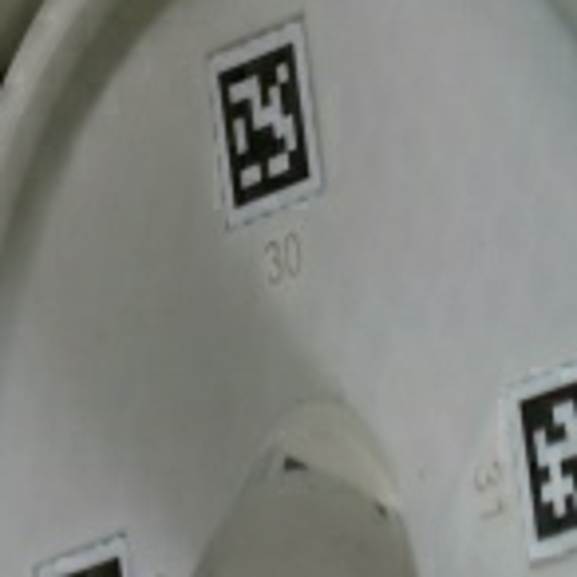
Question: Depth estimate for the point at (96, 171), please. Answer in centimeters. Roughly is fine. Digits only.
Answer: 16

Question: What's nearer the camera in this picture, the point at (254, 575) or the point at (136, 349)?
Answer: point at (254, 575)

Question: What's the length of the vector from the point at (353, 341) to the point at (5, 278)? Answer in centimeters. Roughly is fine. Digits only.
Answer: 9

